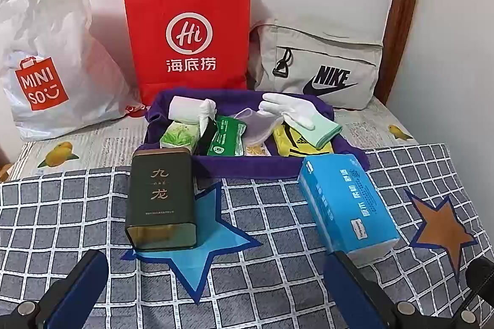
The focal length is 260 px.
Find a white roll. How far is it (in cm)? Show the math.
Position in the image: (184, 107)
Edges: (169, 106), (200, 113)
Size in the image = sqrt((200 - 169)^2 + (113 - 106)^2) = 32 px
True size: about 5.8 cm
Distance from the camera = focal length * true size / size in the image = 260 * 5.8 / 32 = 47.1 cm
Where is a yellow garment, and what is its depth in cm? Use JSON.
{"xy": [299, 141], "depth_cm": 43.4}
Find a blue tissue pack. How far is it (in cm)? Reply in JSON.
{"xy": [348, 202], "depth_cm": 29.3}
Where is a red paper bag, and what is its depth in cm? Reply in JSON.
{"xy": [187, 33], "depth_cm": 42.5}
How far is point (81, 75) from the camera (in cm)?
37.2
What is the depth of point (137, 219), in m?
0.271
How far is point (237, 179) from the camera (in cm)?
39.3
